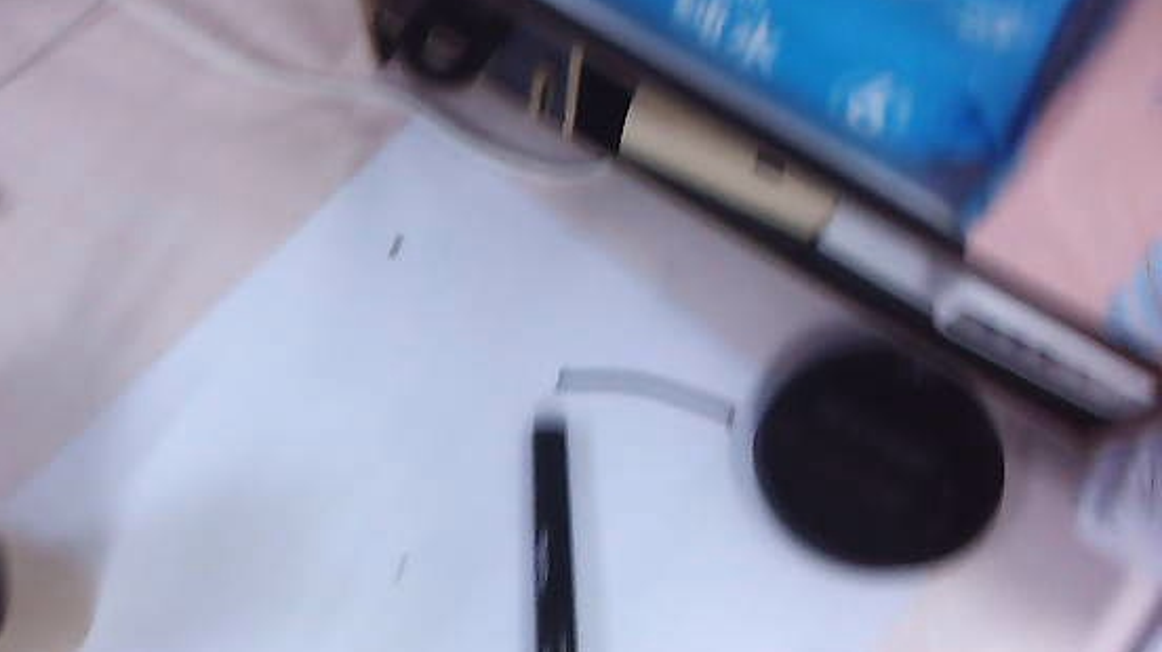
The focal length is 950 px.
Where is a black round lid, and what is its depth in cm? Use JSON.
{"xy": [878, 453], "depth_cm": 40.6}
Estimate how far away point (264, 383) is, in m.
0.42
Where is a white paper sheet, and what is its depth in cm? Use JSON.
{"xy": [299, 505], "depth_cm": 41.2}
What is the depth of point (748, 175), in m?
0.37
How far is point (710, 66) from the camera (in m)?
0.33
